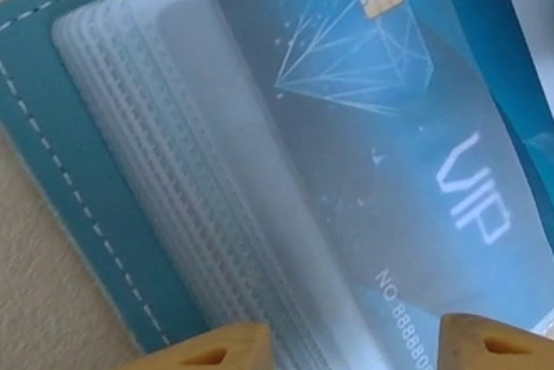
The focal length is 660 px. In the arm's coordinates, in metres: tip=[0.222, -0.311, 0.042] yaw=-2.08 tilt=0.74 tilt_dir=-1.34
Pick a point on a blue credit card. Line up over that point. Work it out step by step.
Blue credit card: pixel (420, 191)
Where the gripper would land: (301, 320)
Offset right in the picture ≈ 0.022 m
Offset up in the picture ≈ 0.020 m
Picture right, in the arm's axes = (cos(yaw), sin(yaw)) = (cos(-2.08), sin(-2.08)) = (-0.487, -0.873)
Picture up, in the arm's axes = (-sin(yaw), cos(yaw)) = (0.873, -0.487)
Move = offset right * picture right + offset up * picture up = 0.022 * (-0.487, -0.873) + 0.020 * (0.873, -0.487) = (0.007, -0.029) m
Target = tip + move = (0.222, -0.311) + (0.007, -0.029) = (0.229, -0.340) m
Length of the move = sqrt(0.007^2 + (-0.029)^2) = 0.030 m
Lined up already (within 0.02 m)? 0.030 >= 0.02, so no
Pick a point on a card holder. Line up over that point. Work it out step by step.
Card holder: pixel (44, 62)
Where the gripper would land: (301, 320)
Offset right in the picture ≈ -0.038 m
Offset up in the picture ≈ 0.041 m
Picture right, in the arm's axes = (cos(yaw), sin(yaw)) = (cos(-2.08), sin(-2.08)) = (-0.487, -0.873)
Picture up, in the arm's axes = (-sin(yaw), cos(yaw)) = (0.873, -0.487)
Move = offset right * picture right + offset up * picture up = -0.038 * (-0.487, -0.873) + 0.041 * (0.873, -0.487) = (0.054, 0.013) m
Target = tip + move = (0.222, -0.311) + (0.054, 0.013) = (0.276, -0.298) m
Length of the move = sqrt(0.054^2 + 0.013^2) = 0.056 m
Lined up already (within 0.02 m)? 0.056 >= 0.02, so no
